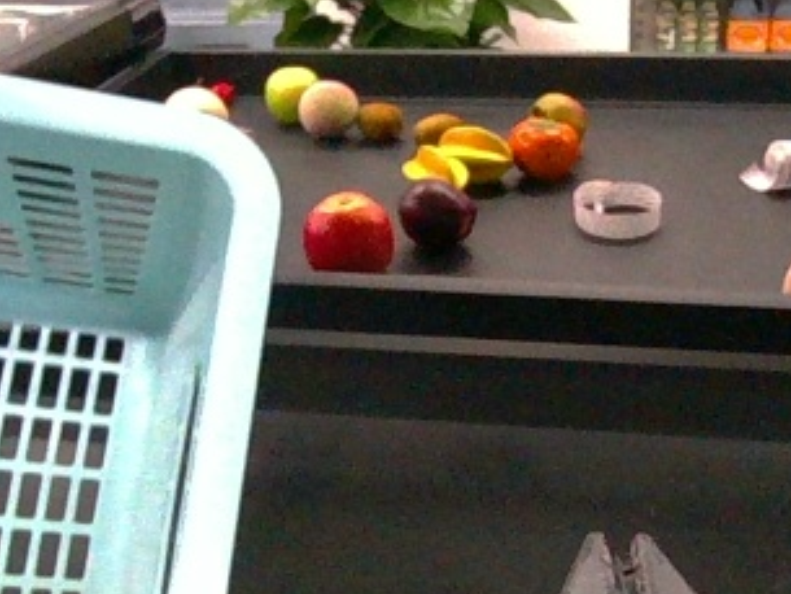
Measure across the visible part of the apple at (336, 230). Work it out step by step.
Real size ≈ 8.6 cm
Opposite edges: (304, 230), (390, 230)
Apparent size = 390 − 304 = 86 px
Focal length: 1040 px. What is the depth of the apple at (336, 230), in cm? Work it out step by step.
Depth = focal length × real size / apparent size = 1040 × 8.6 / 86 = 104.0 cm
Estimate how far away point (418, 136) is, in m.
1.317
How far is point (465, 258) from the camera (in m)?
1.094
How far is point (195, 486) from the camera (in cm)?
35.0
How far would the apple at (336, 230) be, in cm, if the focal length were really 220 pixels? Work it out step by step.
Depth = focal length × real size / apparent size = 220 × 8.6 / 86 = 22.0 cm
